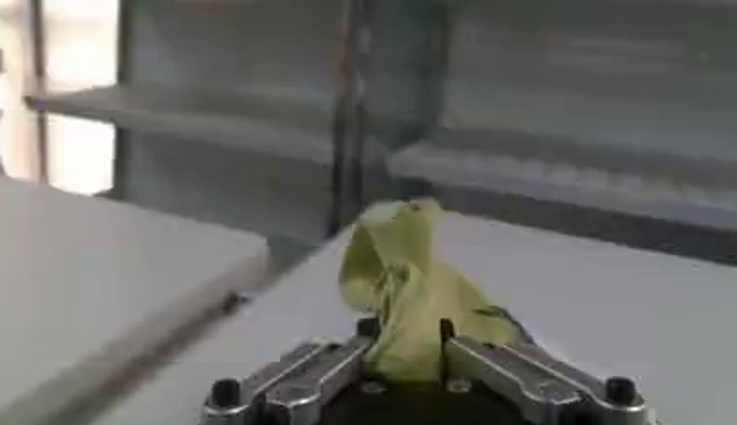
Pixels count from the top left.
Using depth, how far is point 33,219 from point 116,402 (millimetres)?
292 millimetres
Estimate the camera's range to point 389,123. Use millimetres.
1171 millimetres
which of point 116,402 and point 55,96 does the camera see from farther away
Point 55,96
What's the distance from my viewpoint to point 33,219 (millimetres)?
535 millimetres
